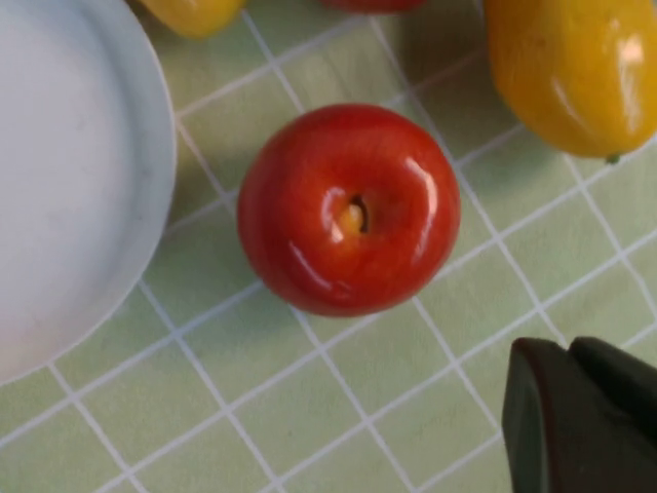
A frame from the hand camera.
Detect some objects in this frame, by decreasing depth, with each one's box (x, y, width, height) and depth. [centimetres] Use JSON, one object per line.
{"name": "white plate", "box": [0, 0, 176, 383], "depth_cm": 25.2}
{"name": "yellow fruit", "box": [485, 0, 172, 158], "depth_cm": 23.6}
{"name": "red apple", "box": [238, 105, 222, 211], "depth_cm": 20.4}

